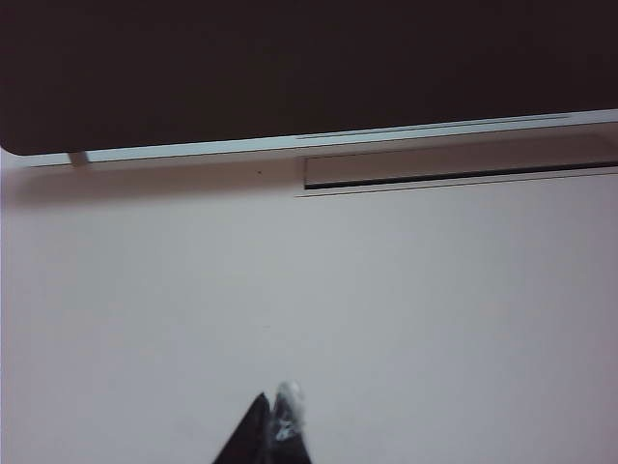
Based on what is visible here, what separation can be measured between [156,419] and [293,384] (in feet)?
0.269

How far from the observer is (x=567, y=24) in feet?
1.731

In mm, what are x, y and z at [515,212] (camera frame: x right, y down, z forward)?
(194, -18, 426)

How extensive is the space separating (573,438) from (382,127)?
1.450 ft

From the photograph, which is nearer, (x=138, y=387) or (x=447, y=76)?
(x=138, y=387)

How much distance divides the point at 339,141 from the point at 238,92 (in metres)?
0.150

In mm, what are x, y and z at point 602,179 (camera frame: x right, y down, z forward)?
(305, -54, 467)

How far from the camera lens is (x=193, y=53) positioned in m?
0.538

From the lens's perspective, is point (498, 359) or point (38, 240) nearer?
point (498, 359)

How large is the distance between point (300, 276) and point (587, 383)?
208 millimetres

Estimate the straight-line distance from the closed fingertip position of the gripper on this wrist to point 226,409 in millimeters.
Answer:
184

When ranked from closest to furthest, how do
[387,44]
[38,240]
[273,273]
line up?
[273,273], [38,240], [387,44]

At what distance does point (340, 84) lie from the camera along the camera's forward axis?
561mm

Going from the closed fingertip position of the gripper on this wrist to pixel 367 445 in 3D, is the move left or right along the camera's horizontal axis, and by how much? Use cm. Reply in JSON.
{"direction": "right", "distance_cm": 3.7}

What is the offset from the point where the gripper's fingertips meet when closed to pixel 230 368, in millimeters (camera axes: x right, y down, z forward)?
(-46, 53, 191)

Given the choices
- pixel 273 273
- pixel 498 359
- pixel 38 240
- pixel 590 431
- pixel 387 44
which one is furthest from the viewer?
pixel 387 44

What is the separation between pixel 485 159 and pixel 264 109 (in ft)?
0.935

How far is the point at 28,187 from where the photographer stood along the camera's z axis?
1.854 ft

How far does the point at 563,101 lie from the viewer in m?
0.580

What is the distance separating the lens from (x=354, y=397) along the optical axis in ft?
0.859

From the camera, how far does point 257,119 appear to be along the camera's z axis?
583 millimetres

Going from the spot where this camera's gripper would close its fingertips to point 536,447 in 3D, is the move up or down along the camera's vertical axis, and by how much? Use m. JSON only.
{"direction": "down", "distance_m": 0.075}

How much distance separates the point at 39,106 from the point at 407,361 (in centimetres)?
55.9

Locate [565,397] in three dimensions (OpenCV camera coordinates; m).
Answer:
(0.143, 0.095, 0.251)

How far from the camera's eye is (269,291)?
1.154 feet

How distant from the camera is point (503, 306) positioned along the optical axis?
12.50 inches

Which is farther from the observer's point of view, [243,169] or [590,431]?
[243,169]
